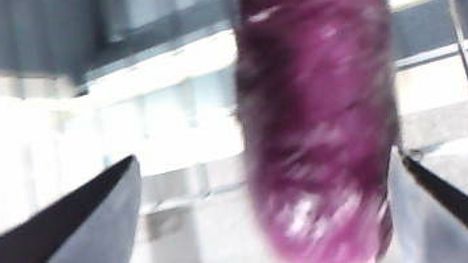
### How much lateral travel brings the tool tip in line with the eggplant @ (320, 23)? Answer in cm.
right: 1.0 cm

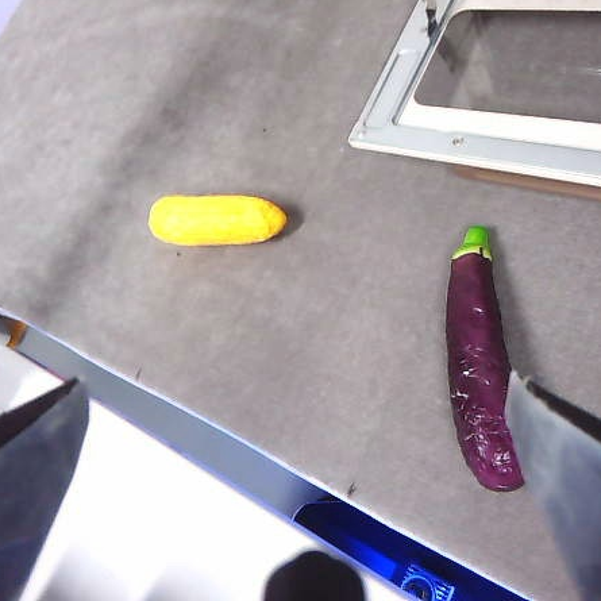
### How much lateral travel brings the tool tip in line with the eggplant @ (481, 359)? Answer in cm.
right: 10.1 cm

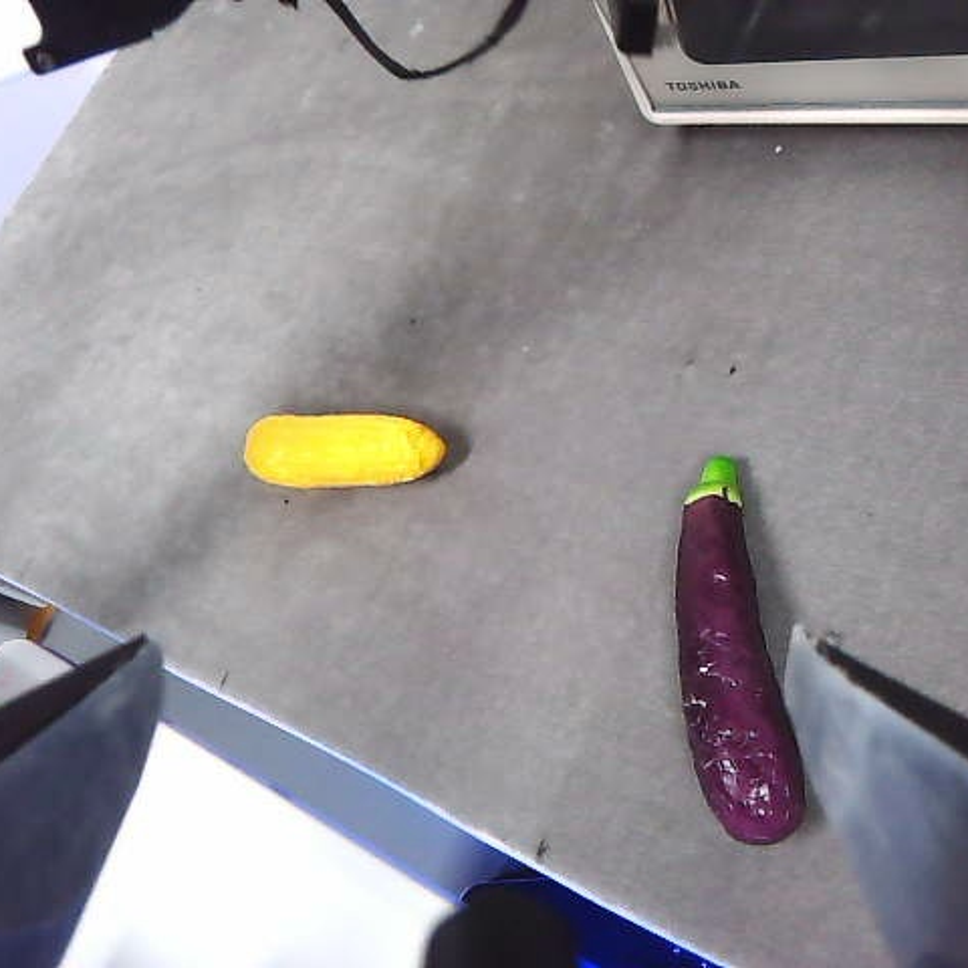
### How much lateral travel brings the tool tip in line with the corn cob @ (343, 450)? Answer in cm.
left: 8.0 cm

